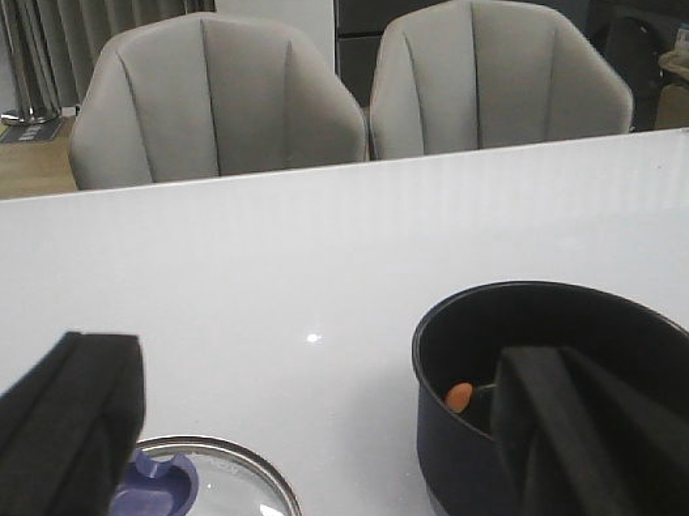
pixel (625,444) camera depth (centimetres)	8.1
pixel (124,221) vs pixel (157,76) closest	pixel (124,221)
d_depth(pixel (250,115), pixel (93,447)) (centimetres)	105.4
